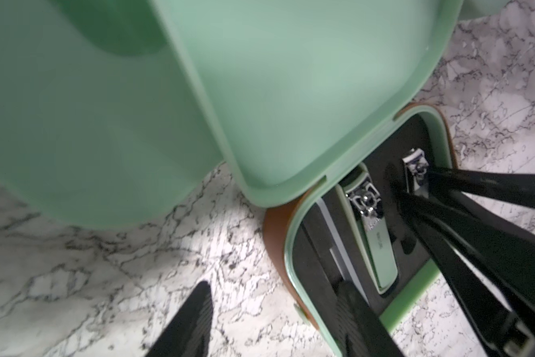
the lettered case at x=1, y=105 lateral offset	left: 5 cm
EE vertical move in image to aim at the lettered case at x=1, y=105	up
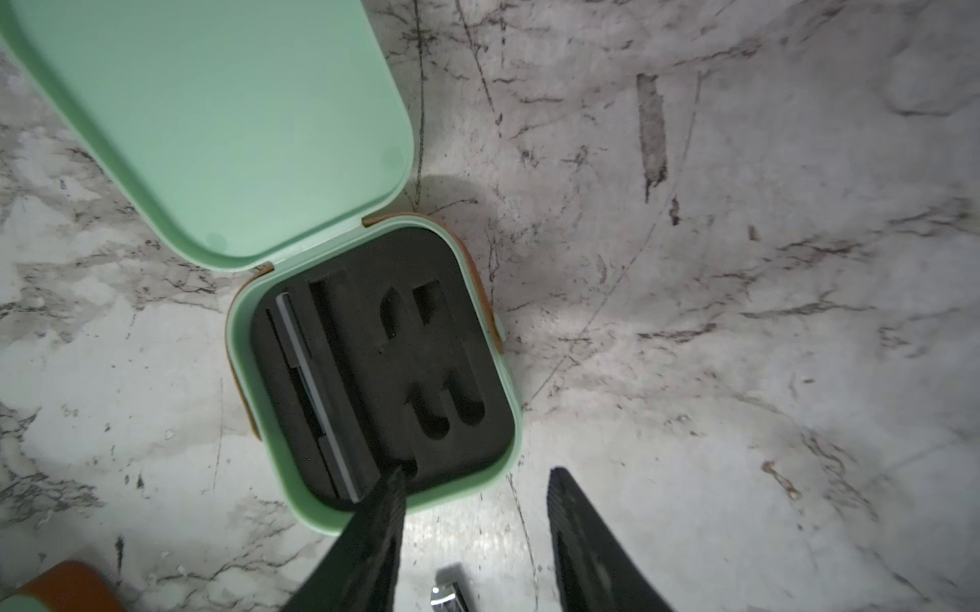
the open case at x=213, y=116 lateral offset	left: 9 cm
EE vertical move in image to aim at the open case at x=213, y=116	up
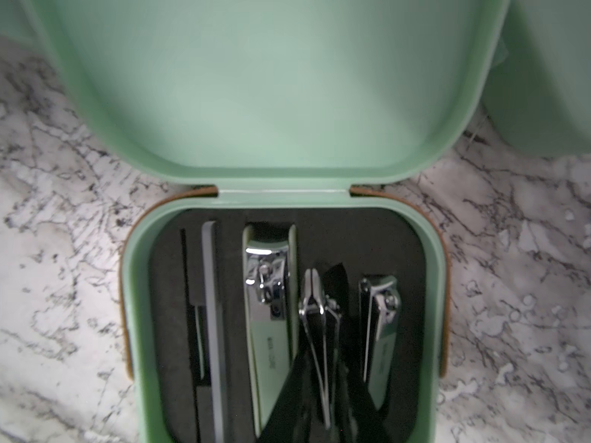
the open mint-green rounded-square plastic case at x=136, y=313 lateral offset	left: 7 cm
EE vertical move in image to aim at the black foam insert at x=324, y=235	up
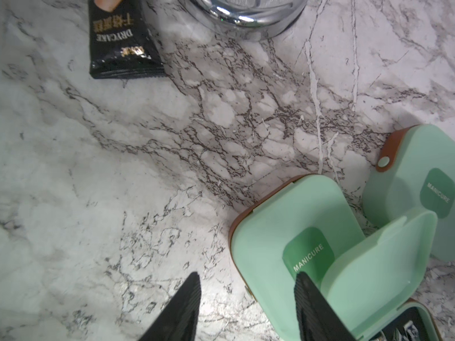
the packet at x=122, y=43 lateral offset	left: 9 cm
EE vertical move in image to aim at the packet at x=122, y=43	up
